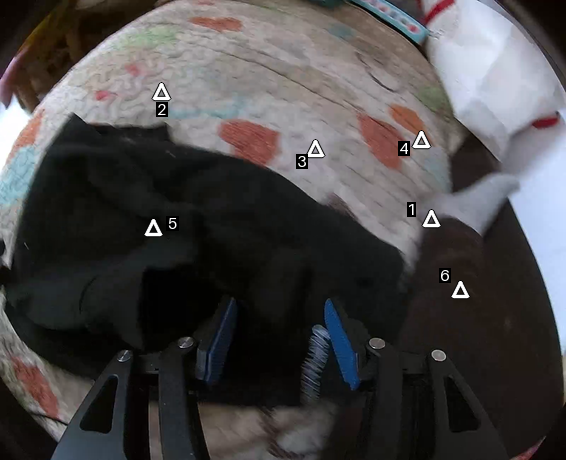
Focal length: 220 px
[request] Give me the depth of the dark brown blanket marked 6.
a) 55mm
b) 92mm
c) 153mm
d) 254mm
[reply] c
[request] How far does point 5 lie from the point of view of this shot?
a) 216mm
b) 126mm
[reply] b
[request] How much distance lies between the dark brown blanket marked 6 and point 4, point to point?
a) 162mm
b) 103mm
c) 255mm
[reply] c
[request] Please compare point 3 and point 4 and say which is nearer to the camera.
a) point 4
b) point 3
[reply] b
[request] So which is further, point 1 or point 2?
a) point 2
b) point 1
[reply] b
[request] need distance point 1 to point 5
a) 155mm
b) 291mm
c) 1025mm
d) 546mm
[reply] b
